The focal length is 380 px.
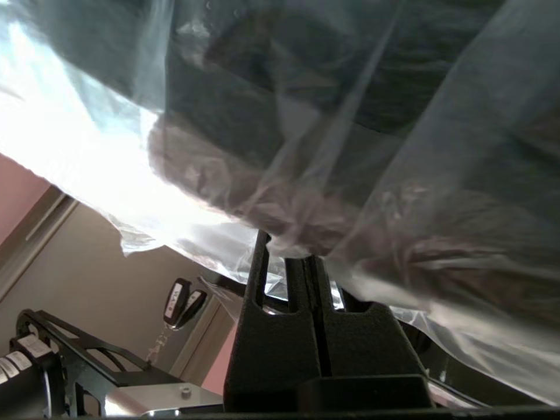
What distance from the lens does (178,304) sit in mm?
443

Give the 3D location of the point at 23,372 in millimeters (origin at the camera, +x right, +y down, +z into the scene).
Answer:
(-305, 193, 433)

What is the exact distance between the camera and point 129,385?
1.311ft

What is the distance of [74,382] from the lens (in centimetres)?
44.3

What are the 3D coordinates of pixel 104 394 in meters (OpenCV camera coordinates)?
(-0.195, 0.204, 0.408)

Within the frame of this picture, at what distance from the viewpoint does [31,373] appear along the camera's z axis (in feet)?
1.433

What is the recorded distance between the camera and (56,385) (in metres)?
0.448

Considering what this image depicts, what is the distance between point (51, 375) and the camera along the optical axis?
446mm

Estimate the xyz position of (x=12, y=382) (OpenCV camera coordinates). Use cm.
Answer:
(-31.1, 20.0, 42.3)

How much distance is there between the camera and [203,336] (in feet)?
3.976

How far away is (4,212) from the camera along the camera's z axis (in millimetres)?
575

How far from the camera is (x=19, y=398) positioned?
42.1 cm
